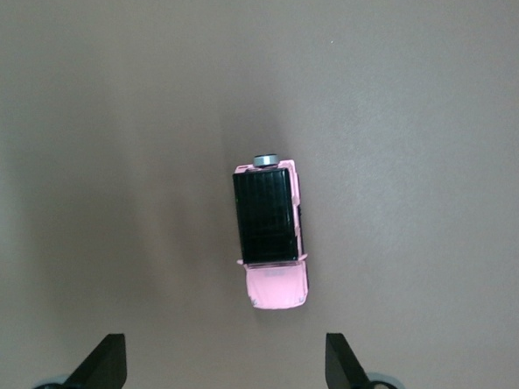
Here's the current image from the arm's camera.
Question: Is the closest approach of the TCP's axis to the jeep at pixel [270, 235] within 0.019 m? True or false?
Answer: False

Question: The jeep at pixel [270, 235] — depth?
Answer: 0.256 m

